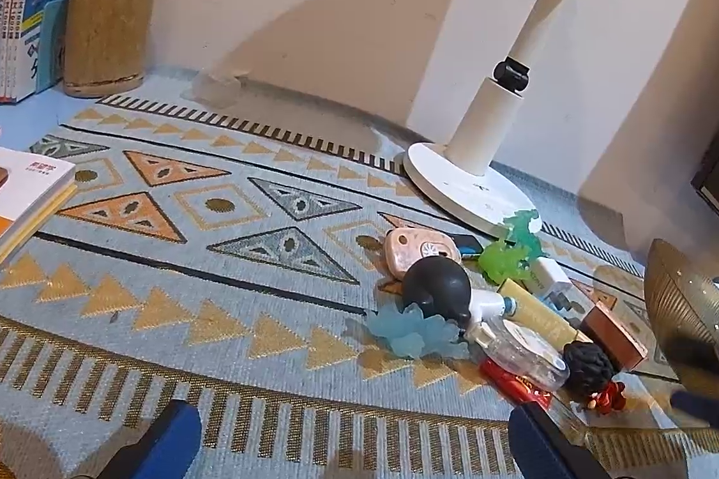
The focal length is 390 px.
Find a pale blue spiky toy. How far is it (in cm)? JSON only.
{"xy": [410, 331], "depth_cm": 18.0}
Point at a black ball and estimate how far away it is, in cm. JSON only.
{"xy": [437, 286], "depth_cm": 19.7}
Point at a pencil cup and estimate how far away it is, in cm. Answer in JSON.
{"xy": [110, 37], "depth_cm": 26.4}
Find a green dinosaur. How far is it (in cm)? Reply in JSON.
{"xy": [512, 251], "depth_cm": 28.8}
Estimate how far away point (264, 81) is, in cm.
39.1
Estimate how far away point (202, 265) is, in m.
0.192
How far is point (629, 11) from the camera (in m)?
0.292
